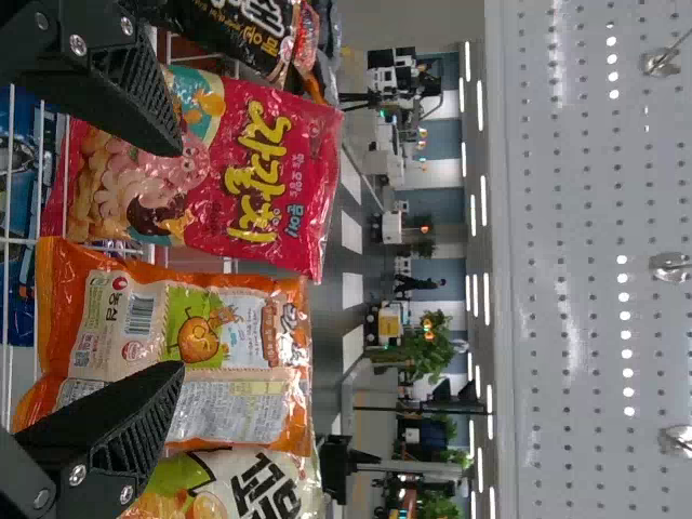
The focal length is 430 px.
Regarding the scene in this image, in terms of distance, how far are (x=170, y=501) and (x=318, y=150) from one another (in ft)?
1.070

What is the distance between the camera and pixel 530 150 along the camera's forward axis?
373mm

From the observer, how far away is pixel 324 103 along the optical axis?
1.581 meters

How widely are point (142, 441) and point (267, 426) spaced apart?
25.9 centimetres

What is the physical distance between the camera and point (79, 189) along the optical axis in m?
0.338

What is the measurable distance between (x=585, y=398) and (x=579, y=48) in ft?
0.998

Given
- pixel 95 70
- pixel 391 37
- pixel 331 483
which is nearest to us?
pixel 95 70

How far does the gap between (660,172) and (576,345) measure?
16.3 cm

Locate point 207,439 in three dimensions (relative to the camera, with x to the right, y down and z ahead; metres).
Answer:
(-0.119, 0.152, 0.351)

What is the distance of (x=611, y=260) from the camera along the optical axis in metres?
0.359

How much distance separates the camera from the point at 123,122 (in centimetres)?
13.1

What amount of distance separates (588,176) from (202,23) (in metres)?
0.361

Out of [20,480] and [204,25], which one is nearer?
[20,480]

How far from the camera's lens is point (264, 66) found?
1.313 feet

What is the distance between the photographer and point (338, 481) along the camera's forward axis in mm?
4124

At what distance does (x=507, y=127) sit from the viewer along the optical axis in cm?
37.7

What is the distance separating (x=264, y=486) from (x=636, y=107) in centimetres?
46.4

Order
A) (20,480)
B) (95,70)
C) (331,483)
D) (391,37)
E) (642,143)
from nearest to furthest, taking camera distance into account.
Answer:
(20,480)
(95,70)
(642,143)
(391,37)
(331,483)

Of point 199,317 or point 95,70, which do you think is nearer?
point 95,70

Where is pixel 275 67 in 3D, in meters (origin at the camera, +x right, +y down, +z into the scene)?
(-0.072, -0.182, 0.406)

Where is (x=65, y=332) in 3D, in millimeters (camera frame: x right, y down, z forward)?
(-209, 55, 309)

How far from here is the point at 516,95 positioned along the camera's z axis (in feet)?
1.236

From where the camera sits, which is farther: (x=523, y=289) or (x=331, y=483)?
(x=331, y=483)
